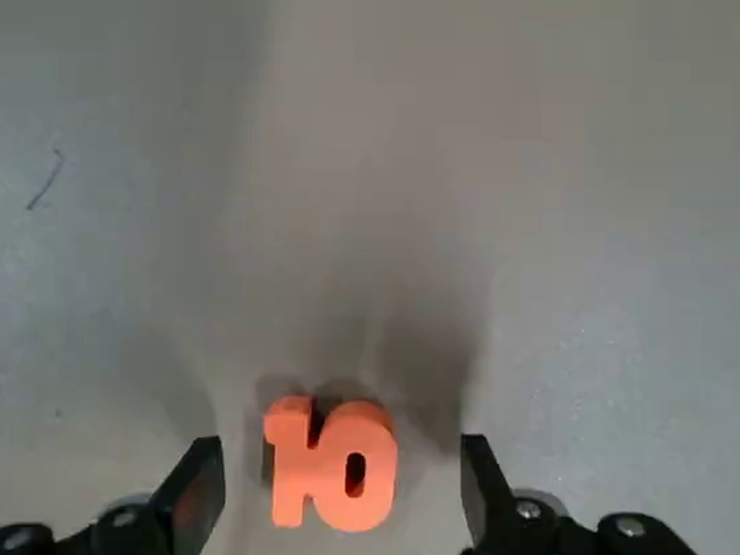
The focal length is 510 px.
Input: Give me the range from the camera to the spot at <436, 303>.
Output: 15.2 cm from the camera.
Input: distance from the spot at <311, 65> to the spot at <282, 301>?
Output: My estimate is 6.8 cm.
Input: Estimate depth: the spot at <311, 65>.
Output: 14.3 cm from the camera.
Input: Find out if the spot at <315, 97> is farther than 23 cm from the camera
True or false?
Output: false
